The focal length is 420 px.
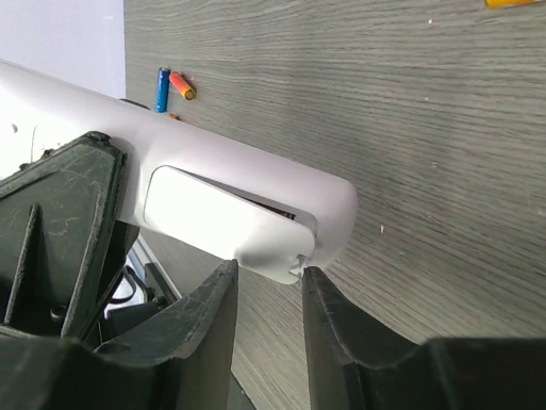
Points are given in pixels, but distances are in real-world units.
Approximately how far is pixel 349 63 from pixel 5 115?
0.13 metres

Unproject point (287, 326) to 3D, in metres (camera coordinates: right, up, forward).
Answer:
(0.009, -0.072, 0.243)

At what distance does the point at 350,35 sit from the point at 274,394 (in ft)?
0.71

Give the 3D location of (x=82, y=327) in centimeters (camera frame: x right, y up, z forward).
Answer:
(-7.1, -4.6, 15.3)

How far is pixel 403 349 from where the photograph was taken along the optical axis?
0.239 ft

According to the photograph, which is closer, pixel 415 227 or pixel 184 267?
pixel 415 227

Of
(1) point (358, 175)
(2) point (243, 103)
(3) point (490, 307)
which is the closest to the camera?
(3) point (490, 307)

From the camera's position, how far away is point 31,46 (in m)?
0.55

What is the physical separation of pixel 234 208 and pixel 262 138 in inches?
4.78

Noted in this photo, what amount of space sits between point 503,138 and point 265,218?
77 mm

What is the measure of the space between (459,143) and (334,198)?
0.04 metres

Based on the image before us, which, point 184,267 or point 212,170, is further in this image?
point 184,267

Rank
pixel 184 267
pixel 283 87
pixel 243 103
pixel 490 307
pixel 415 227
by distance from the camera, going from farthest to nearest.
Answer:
pixel 184 267 > pixel 243 103 > pixel 283 87 > pixel 415 227 > pixel 490 307

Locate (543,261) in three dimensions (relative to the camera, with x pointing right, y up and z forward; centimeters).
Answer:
(7.7, -1.6, 11.6)

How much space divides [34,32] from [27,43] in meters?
0.02

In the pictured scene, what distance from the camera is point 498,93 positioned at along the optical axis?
4.90 inches

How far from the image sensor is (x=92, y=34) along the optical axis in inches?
22.74

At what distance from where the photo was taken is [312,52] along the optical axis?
20.3 cm

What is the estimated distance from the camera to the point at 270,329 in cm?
26.2

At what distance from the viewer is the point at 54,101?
13.6cm

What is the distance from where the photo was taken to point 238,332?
0.31 metres

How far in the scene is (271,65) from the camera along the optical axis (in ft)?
0.77

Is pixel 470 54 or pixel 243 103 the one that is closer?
pixel 470 54
